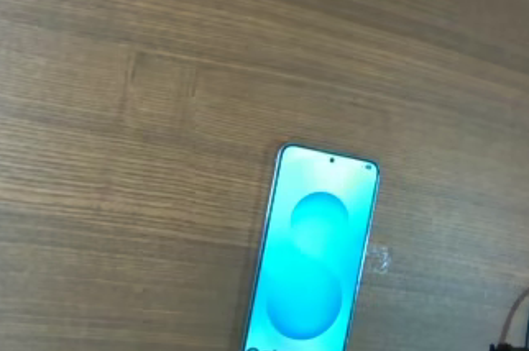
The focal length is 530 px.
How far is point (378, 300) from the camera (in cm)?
36.4
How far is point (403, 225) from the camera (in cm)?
36.7
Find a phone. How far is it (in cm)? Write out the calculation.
Position in the image: (326, 182)
Edges: (259, 257), (360, 276)
Size in the image = √((360 − 259)² + (276 − 257)²) = 103 px
Physical size ≈ 6.9 cm
Depth = focal length × physical size / size in the image = 530 × 6.9 / 103 = 35.5 cm
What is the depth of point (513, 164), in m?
0.391
